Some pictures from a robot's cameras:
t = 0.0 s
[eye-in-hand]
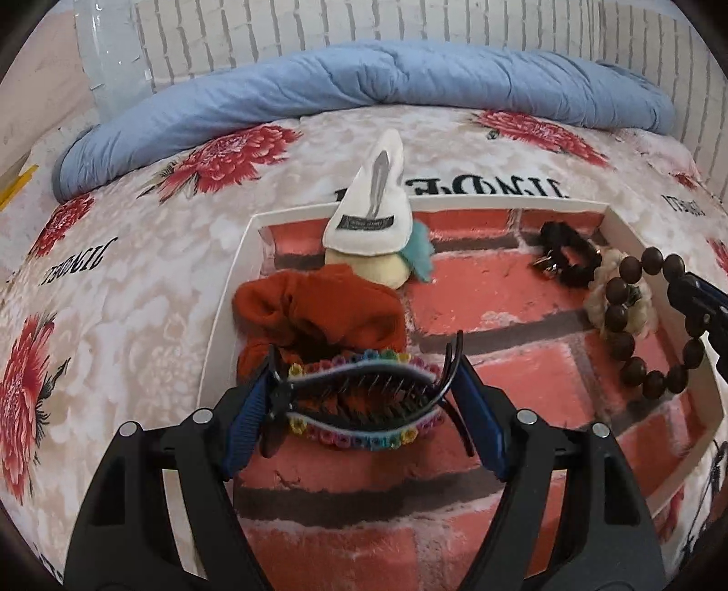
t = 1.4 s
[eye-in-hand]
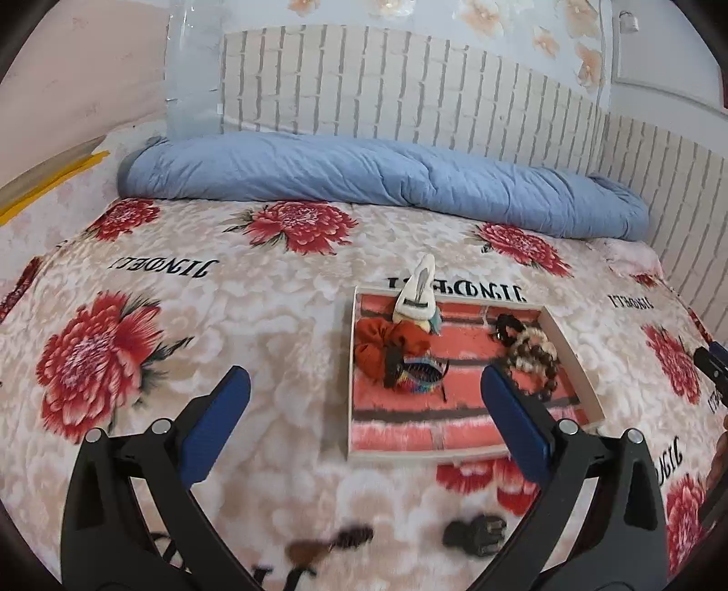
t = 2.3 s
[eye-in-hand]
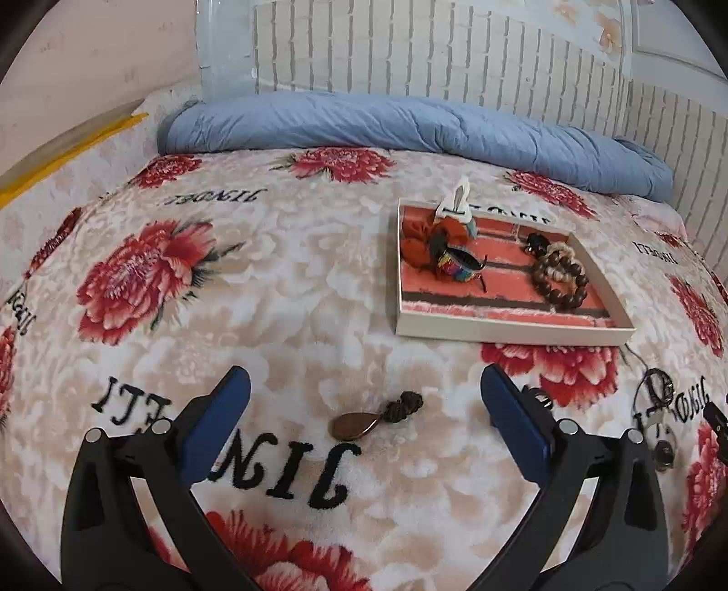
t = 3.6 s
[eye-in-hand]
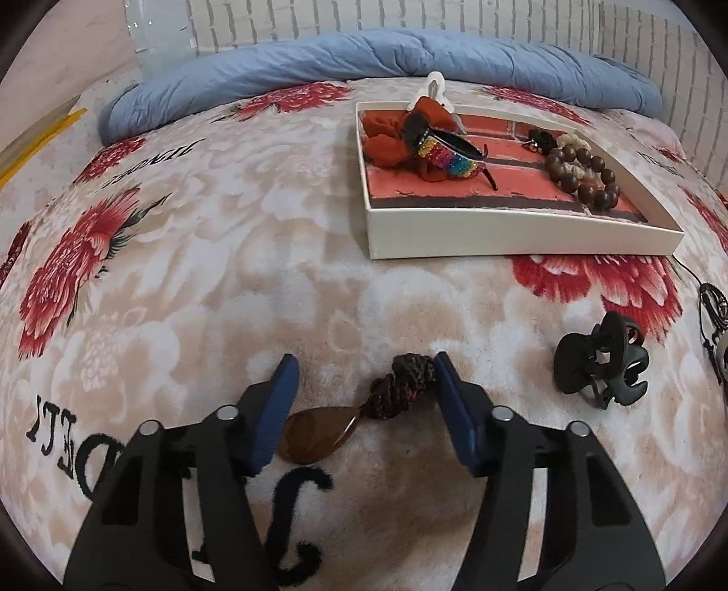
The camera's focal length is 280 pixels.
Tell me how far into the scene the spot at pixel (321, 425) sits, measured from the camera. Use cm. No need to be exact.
11 cm
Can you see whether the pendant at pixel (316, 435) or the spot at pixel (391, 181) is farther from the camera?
the spot at pixel (391, 181)
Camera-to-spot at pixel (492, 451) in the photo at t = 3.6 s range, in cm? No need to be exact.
6 cm
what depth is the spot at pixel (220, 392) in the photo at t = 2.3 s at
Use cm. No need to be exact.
9 cm
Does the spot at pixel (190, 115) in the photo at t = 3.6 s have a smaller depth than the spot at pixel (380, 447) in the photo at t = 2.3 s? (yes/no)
no
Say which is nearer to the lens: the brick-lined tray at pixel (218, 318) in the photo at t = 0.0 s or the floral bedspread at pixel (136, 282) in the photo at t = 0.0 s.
the brick-lined tray
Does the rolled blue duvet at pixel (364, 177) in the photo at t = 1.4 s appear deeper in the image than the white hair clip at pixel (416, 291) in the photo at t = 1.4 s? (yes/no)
yes
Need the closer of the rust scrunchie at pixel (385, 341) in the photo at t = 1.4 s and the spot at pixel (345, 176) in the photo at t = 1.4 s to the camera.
the rust scrunchie at pixel (385, 341) in the photo at t = 1.4 s
